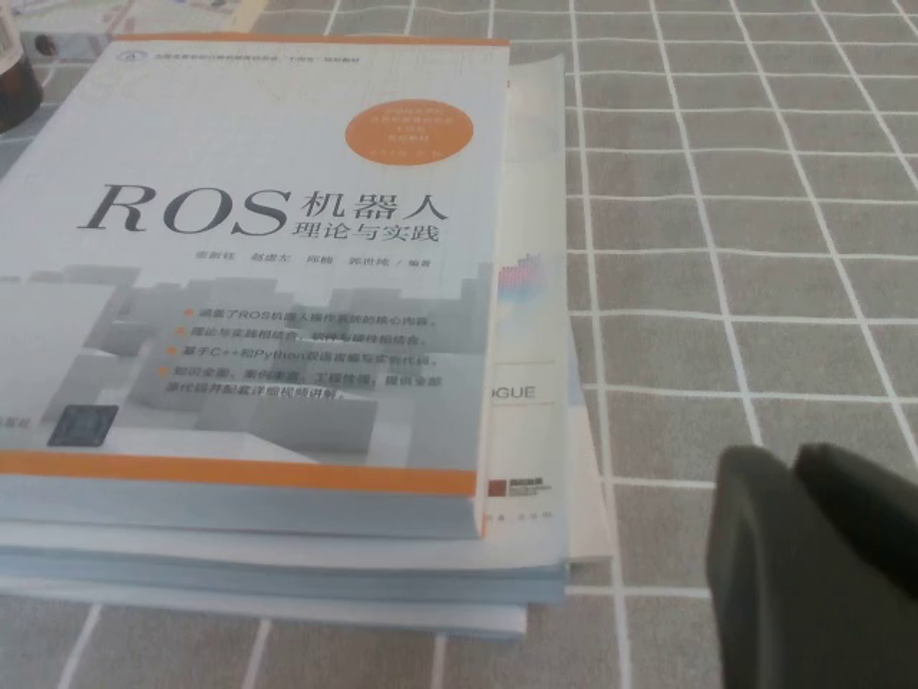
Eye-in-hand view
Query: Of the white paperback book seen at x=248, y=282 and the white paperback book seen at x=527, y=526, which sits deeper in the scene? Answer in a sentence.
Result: It would be the white paperback book seen at x=248, y=282.
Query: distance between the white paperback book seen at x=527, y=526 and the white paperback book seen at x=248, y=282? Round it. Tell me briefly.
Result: Roughly 12 centimetres in a straight line.
